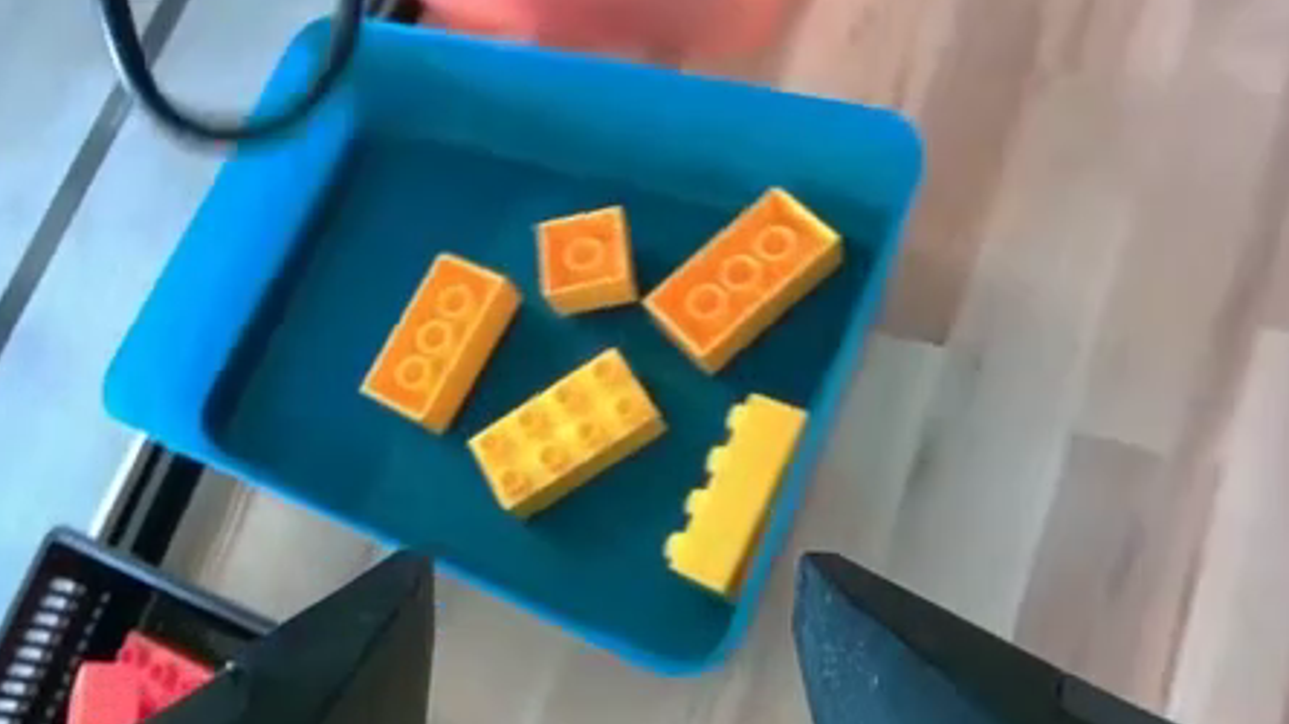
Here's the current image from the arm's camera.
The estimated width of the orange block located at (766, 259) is 3.6 cm.
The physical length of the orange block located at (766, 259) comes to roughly 6.6 cm.
